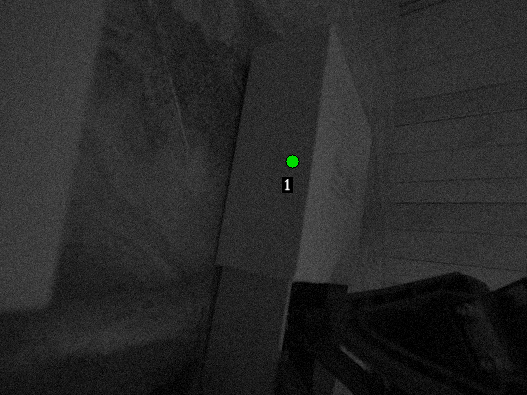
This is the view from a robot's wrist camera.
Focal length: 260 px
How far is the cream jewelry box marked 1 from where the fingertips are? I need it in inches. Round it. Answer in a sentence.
The cream jewelry box marked 1 is 3 inches away.
